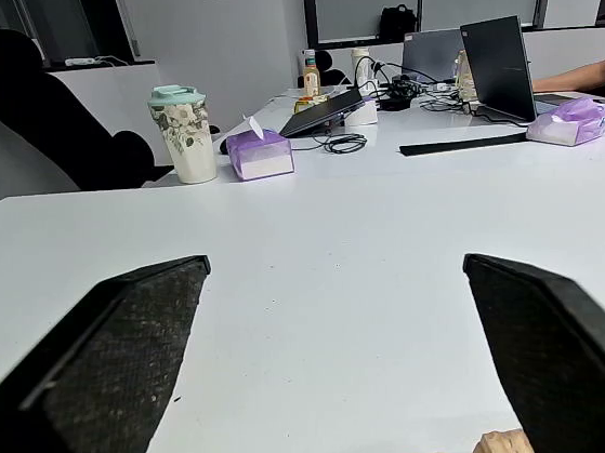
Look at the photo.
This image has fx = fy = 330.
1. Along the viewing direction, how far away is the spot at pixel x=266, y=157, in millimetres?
596
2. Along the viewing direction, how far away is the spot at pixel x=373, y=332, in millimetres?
254
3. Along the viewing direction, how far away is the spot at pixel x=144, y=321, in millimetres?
71
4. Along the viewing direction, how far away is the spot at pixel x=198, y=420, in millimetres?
203
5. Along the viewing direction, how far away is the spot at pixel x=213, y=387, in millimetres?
224
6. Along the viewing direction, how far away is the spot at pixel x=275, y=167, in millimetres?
612
